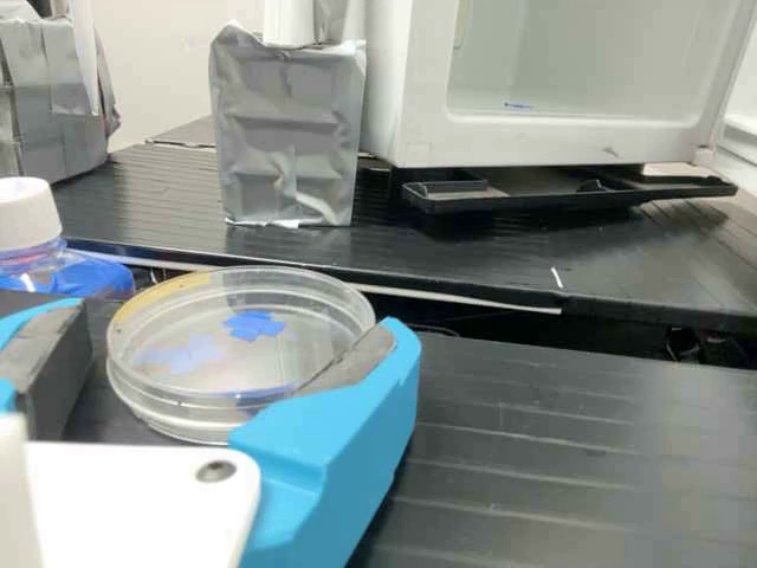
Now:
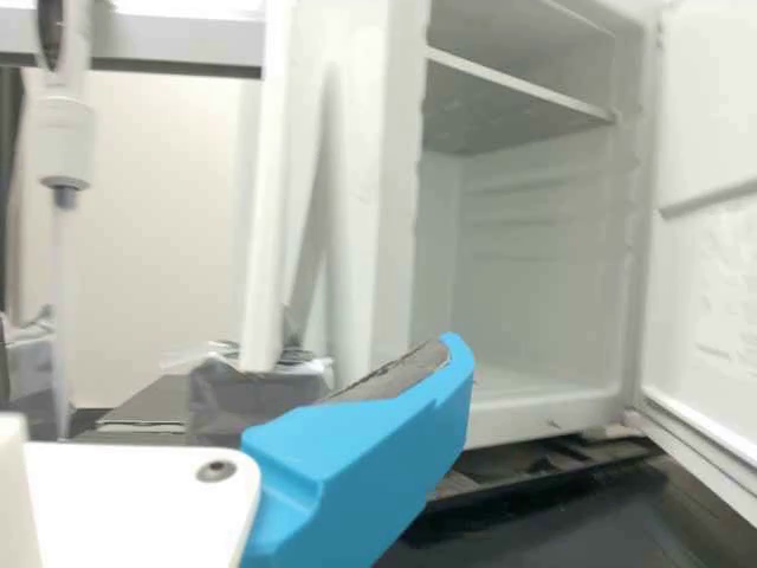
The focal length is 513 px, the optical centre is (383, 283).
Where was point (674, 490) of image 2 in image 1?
[733, 226]
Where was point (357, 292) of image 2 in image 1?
out of view
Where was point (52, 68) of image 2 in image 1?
out of view
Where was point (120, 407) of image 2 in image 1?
[169, 131]
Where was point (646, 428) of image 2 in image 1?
[718, 166]
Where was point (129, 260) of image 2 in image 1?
out of view
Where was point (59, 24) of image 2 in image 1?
out of view
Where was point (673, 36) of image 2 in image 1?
out of view
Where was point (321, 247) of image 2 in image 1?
out of view
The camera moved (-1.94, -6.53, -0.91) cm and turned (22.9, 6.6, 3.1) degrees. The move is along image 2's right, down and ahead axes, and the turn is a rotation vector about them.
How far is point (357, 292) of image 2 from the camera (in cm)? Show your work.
Same point in image 1: out of view, so can't triangulate
Depth by eye ≈ 37.6 cm
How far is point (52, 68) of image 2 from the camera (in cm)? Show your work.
Same point in image 1: out of view, so can't triangulate
Depth by eye ≈ 35.0 cm
